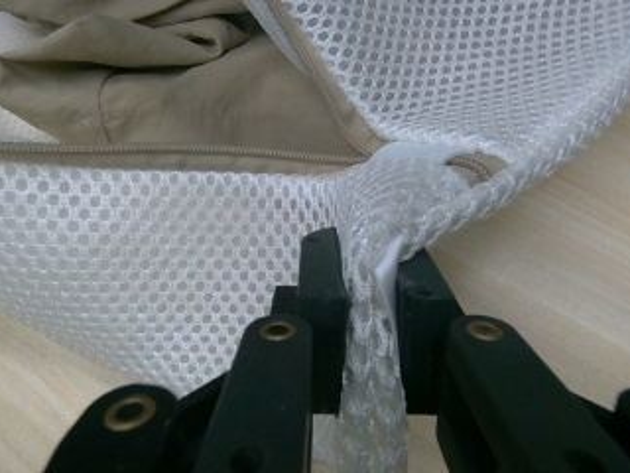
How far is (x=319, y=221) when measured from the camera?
0.140m

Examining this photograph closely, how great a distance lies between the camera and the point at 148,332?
13.2 centimetres

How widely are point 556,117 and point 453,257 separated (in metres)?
0.063

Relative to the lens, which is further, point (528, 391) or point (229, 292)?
point (229, 292)

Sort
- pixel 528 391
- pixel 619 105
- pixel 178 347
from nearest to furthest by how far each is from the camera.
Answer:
pixel 528 391 < pixel 178 347 < pixel 619 105

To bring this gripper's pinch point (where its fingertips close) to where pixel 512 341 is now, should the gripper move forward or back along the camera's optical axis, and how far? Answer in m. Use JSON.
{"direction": "back", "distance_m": 0.046}

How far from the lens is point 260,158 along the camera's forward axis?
0.525ft

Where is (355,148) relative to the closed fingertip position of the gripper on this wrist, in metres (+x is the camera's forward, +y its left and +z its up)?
(0.053, -0.005, 0.040)

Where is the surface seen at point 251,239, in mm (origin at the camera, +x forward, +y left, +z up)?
(141, 21, -1)

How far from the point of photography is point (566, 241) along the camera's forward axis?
0.485 feet

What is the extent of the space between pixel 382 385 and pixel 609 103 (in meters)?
0.140

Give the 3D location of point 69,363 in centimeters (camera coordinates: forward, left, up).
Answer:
(14.6, 8.4, -4.3)

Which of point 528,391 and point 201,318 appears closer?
point 528,391

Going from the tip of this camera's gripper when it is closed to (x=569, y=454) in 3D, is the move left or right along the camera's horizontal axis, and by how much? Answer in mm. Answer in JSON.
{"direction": "right", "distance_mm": 18}

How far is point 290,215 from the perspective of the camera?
143 mm

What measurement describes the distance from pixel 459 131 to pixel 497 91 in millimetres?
25

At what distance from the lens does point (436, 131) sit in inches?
6.23

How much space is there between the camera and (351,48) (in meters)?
0.151

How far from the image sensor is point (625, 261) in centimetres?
14.3

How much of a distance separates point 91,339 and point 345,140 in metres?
0.114

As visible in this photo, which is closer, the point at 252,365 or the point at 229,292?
the point at 252,365

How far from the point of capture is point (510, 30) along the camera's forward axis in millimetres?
161

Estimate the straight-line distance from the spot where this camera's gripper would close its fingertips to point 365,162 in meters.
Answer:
0.059

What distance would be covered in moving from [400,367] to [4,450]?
136mm

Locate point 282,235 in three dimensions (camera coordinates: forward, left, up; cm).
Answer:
(14.1, 1.1, 0.0)

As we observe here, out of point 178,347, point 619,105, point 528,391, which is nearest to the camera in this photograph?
point 528,391

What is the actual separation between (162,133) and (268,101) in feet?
0.146
